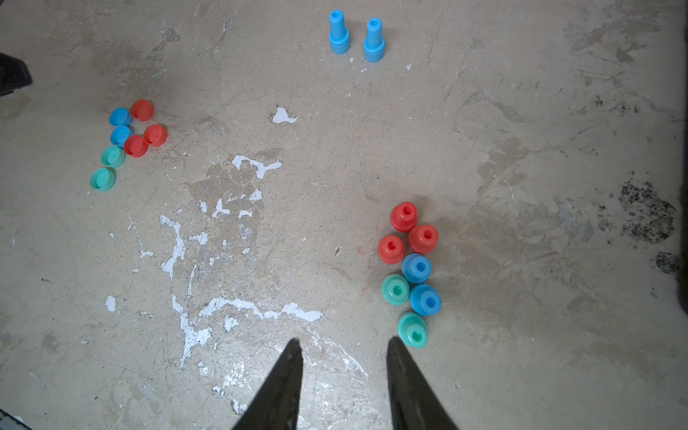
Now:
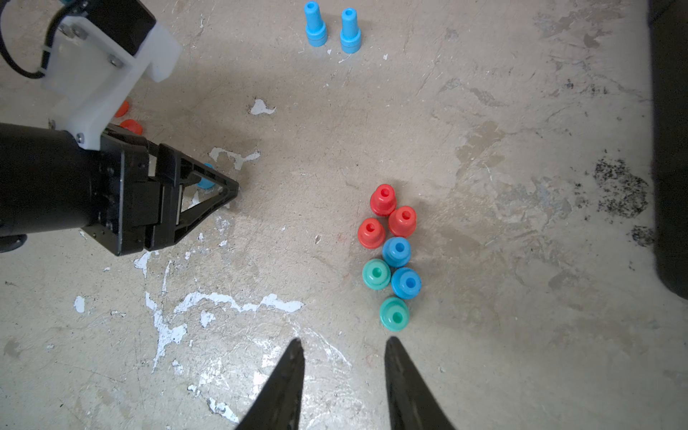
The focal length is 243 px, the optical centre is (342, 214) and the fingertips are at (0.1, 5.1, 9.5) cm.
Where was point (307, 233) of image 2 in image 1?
[328, 245]
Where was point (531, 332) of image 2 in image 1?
[547, 353]
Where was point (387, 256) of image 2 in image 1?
[407, 273]
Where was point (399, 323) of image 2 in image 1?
[418, 341]
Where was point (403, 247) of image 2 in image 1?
[424, 267]
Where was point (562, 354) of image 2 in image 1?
[578, 377]
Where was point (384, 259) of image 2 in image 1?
[403, 275]
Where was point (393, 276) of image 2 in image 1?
[412, 292]
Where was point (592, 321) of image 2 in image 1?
[610, 346]
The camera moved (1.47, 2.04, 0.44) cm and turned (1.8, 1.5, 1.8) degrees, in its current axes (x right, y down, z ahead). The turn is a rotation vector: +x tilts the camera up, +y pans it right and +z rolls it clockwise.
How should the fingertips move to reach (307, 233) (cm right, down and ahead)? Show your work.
Same point in image 1: (328, 245)
Lens distortion: small
Corrected for the turn = (328, 245) rotated by (-1.8, -1.5, -1.8) degrees = (323, 253)
Parallax in y = 253 − 233 = 20 px
Pixels from centre = 253 − 214 = 39 px
Depth = (focal length × move down − pixels from centre × move ahead) / parallax = (243 × 2.04 − 39 × 0.44) / 20 = (495.72 − 17.16) / 20 = 478.56 / 20 = 23.9 cm
Right of the camera = (x − centre x) × depth / focal length = (307 − 342) × 23.9 / 243 = -3.4 cm
Down from the camera = (y − centre y) × depth / focal length = (233 − 214) × 23.9 / 243 = 1.9 cm
From the fingertips = (right, down, depth) − fingertips = (-3.4, 1.9, 23.9) − (0.1, 5.1, 9.5) = (-3.5, -3.2, 14.4) cm
Is that point where the fingertips would close? no
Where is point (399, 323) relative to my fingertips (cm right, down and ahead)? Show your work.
Same point in image 1: (418, 341)
Lens distortion: small
Corrected for the turn = (418, 341) rotated by (-1.8, -1.5, -1.8) degrees = (416, 347)
Parallax in y = 347 − 323 = 24 px
Pixels from centre = 347 − 214 = 133 px
Depth = (focal length × move down − pixels from centre × move ahead) / parallax = (243 × 2.04 − 133 × 0.44) / 24 = (495.72 − 58.52) / 24 = 437.2 / 24 = 18.2 cm
Right of the camera ≈ 4.3 cm
Down from the camera ≈ 7.6 cm
From the fingertips = (right, down, depth) − fingertips = (4.3, 7.6, 18.2) − (0.1, 5.1, 9.5) = (4.2, 2.5, 8.7) cm
Is that point where the fingertips would close? no
